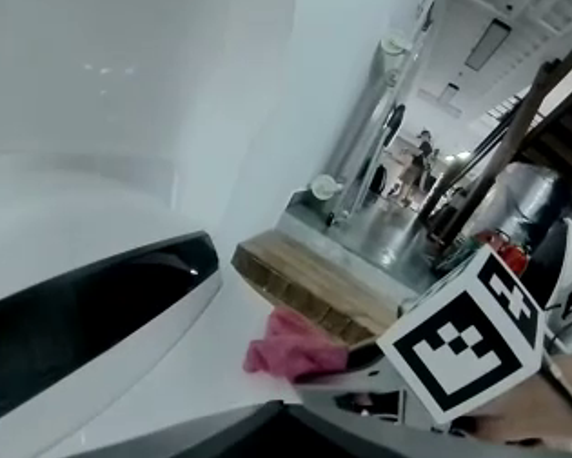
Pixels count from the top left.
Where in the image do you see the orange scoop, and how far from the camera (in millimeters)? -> Orange scoop not found.
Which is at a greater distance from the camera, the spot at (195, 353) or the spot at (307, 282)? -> The spot at (307, 282).
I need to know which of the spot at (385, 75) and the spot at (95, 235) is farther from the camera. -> The spot at (385, 75).
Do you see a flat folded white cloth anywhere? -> No.
